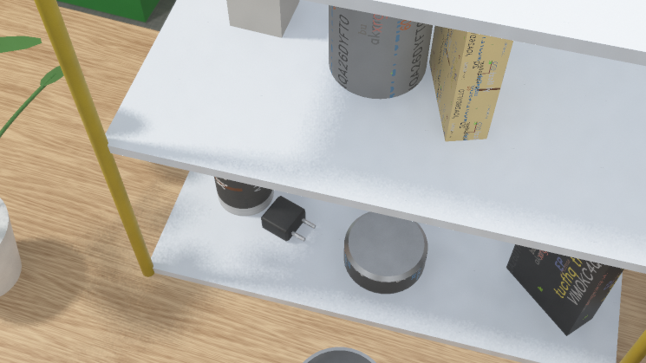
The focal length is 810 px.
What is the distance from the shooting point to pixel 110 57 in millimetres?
1022

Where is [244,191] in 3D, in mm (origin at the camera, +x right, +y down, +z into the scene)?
(-81, 11, 837)

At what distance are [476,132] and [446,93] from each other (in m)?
0.04

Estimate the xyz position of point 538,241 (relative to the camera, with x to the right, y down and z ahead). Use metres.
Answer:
(0.165, 0.046, 0.614)

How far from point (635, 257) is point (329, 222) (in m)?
0.35

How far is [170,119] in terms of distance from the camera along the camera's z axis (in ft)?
2.24

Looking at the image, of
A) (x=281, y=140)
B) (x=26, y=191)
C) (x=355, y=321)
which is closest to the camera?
(x=281, y=140)

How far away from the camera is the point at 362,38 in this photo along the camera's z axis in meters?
0.63

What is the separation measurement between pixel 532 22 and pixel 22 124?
0.69 m

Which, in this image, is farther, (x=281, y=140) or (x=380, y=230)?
(x=380, y=230)

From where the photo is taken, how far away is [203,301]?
82.9cm

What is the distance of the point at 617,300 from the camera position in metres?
0.82

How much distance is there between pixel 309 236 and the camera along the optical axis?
33.91 inches

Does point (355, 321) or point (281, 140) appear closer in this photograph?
point (281, 140)

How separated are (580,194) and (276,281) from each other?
0.33 meters

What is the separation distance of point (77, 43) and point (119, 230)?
292 millimetres

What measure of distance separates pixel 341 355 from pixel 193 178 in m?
0.30

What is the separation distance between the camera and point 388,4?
18.15 inches

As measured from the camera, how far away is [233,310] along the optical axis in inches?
32.42

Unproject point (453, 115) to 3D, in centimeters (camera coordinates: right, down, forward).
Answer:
(10.3, -5.2, 64.0)

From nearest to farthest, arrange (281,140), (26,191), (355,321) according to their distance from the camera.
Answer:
(281,140)
(355,321)
(26,191)

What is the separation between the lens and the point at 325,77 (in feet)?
2.32
